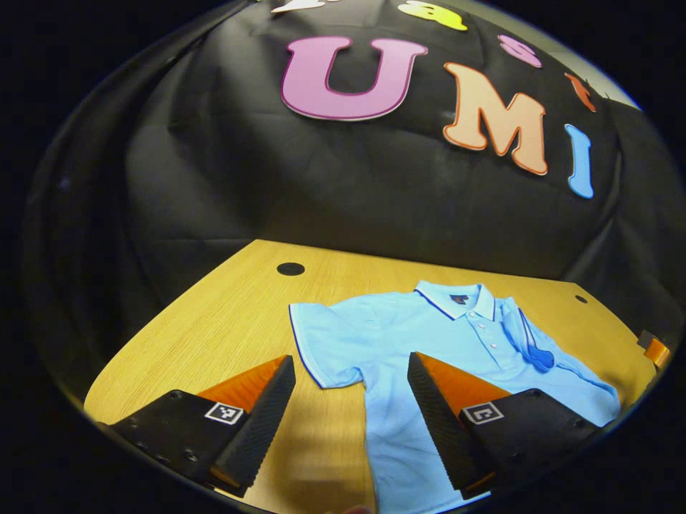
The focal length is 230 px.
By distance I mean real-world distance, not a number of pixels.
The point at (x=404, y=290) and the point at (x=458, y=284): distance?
~14.5 centimeters.
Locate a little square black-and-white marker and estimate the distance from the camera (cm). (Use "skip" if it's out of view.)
(x=222, y=413), 5.8 centimeters
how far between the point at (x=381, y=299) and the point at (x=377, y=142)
~34.8 centimeters.
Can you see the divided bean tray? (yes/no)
No.
